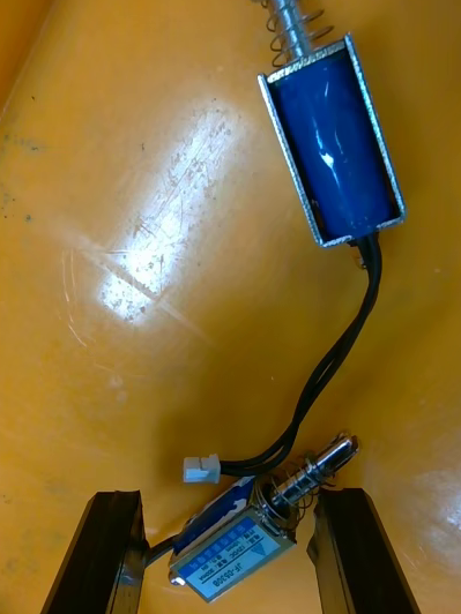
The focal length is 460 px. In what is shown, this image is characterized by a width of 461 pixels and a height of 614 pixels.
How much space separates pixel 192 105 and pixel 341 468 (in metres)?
0.086

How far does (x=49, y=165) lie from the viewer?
9.6 centimetres

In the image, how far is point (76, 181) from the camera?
9.6 centimetres

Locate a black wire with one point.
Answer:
[337, 359]

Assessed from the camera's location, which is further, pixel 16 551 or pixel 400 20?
pixel 16 551

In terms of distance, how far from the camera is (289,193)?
8.8cm

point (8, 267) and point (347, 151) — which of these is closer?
point (347, 151)

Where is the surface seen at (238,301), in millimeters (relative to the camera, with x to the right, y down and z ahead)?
(2, -1, 98)

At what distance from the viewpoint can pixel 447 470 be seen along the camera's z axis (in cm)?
10.3

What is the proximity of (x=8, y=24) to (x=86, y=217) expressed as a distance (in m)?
0.038

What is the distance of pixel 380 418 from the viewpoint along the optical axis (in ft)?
0.331

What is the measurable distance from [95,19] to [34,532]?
0.137 m

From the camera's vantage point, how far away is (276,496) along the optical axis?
102 millimetres

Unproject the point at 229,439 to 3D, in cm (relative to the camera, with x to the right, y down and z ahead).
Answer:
(0.0, 3.2, 11.1)

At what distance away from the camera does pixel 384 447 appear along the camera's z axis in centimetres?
10.3

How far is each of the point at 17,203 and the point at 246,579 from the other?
114 mm

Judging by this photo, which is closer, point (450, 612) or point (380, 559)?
point (380, 559)

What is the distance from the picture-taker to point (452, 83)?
0.076m
